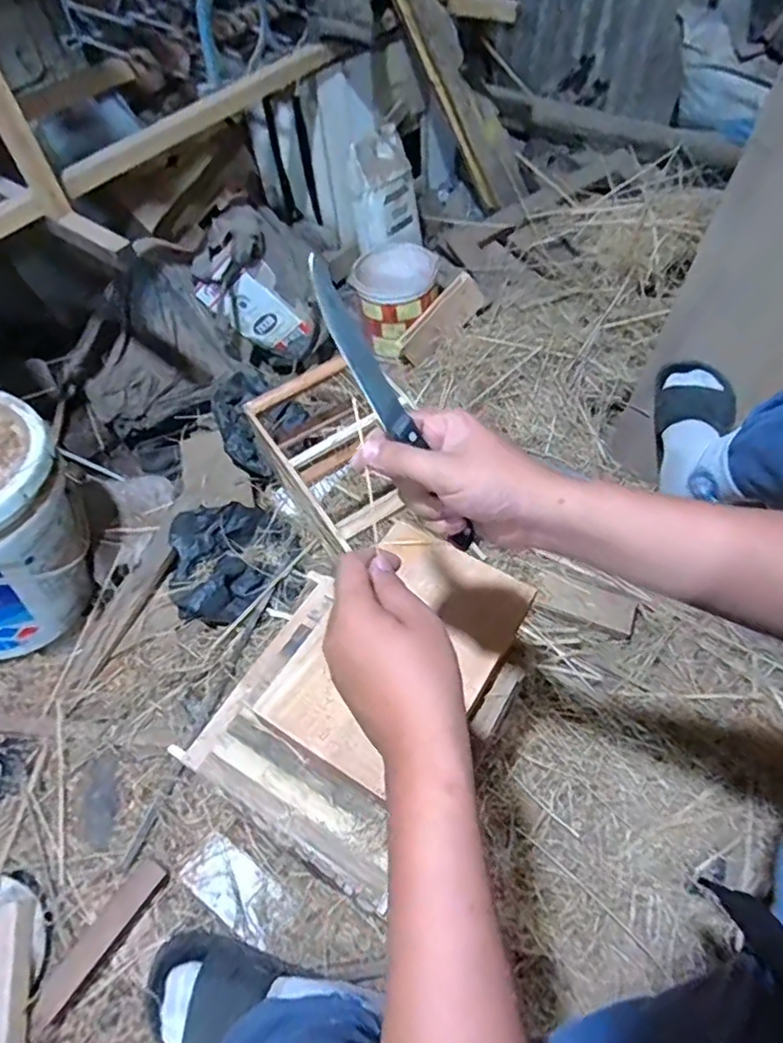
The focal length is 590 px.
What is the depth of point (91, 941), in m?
0.732
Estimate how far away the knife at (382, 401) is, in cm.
41.7
